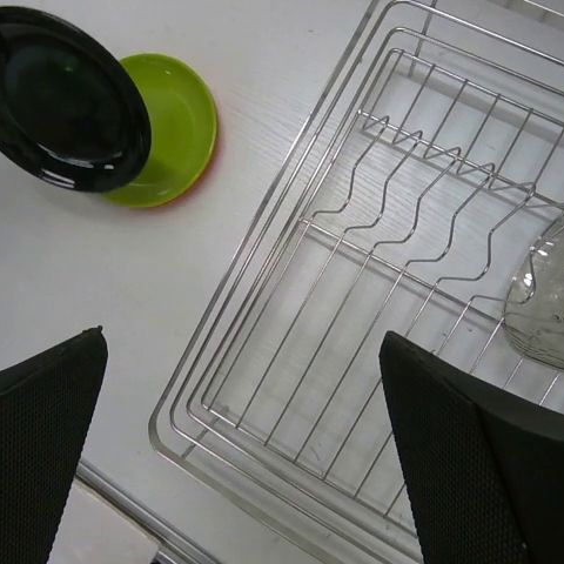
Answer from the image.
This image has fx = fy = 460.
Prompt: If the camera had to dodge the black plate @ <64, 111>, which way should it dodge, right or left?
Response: right

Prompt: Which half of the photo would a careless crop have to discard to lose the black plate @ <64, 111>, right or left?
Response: left

